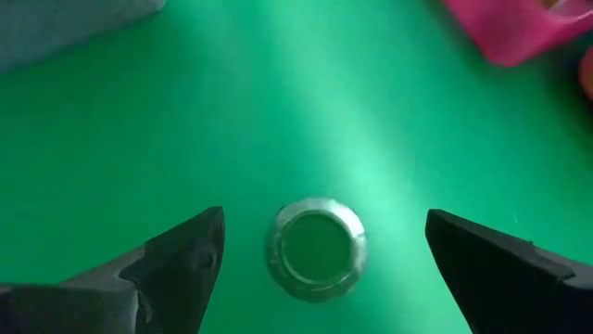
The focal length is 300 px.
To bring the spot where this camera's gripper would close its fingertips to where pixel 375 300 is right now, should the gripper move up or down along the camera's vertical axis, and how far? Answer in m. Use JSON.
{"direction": "down", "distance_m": 0.077}

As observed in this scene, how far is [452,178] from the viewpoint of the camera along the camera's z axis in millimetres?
239

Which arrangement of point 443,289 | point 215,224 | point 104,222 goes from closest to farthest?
point 215,224
point 443,289
point 104,222

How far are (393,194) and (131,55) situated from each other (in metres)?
0.266

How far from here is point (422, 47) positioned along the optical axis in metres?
0.267

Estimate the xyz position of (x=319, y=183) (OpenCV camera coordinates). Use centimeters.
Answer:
(1.5, 1.1, 24.3)

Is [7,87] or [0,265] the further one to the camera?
[7,87]

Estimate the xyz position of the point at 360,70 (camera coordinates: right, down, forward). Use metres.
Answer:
(0.053, -0.086, 0.265)

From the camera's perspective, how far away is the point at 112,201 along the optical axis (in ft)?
0.812

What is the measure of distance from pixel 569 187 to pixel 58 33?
0.451 m

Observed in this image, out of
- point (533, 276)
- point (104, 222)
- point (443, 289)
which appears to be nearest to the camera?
point (533, 276)

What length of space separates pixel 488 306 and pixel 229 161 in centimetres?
20.8

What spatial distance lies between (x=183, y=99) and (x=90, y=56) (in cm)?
10.6

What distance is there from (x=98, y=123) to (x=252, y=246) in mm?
175

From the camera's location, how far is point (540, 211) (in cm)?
23.0

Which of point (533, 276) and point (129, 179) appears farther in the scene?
point (129, 179)

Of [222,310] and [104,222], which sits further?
[104,222]

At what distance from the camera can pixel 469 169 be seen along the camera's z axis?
0.789 feet

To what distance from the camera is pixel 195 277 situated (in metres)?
0.082

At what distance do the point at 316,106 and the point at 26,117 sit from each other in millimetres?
260

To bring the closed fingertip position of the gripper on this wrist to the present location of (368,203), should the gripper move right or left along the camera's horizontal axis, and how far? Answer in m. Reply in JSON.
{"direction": "right", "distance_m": 0.043}

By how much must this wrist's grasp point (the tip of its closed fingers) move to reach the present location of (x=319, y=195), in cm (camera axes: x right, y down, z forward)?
(0.5, 0.2, 13.2)

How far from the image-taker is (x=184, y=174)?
0.250m

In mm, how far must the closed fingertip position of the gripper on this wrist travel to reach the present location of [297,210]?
25

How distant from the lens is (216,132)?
0.258 meters

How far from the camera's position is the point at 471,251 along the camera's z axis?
0.084 metres

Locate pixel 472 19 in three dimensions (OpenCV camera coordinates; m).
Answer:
(0.148, -0.129, 0.258)
